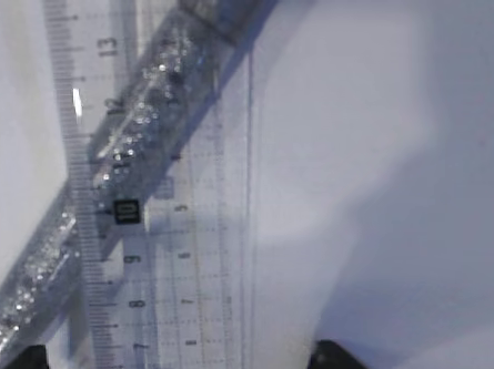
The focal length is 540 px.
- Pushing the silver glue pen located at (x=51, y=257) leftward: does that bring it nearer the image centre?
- No.
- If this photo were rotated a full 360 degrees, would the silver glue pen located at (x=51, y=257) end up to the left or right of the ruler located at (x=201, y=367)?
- Left.
